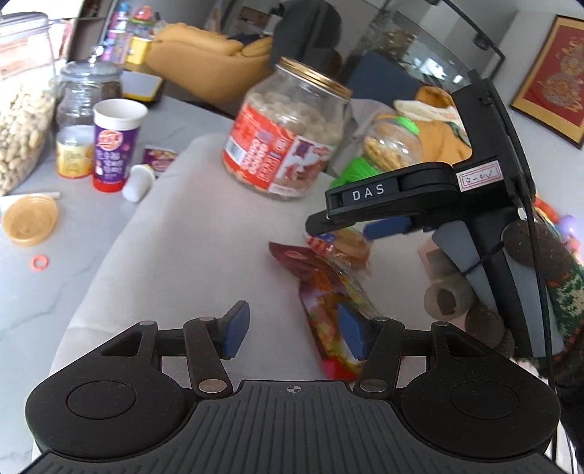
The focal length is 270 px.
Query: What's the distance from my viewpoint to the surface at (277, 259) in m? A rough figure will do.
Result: Approx. 0.22 m
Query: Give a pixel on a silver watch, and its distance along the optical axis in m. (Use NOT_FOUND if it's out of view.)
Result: NOT_FOUND
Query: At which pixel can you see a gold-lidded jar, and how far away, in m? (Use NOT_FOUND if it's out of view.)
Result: (288, 128), 0.25 m
